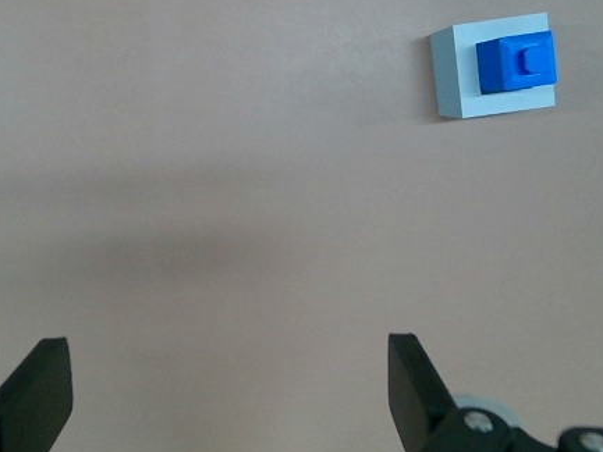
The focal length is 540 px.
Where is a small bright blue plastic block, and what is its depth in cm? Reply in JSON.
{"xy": [514, 63], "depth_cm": 45.7}
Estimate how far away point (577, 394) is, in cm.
61.9
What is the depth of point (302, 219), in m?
0.608
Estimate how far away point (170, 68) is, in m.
0.596
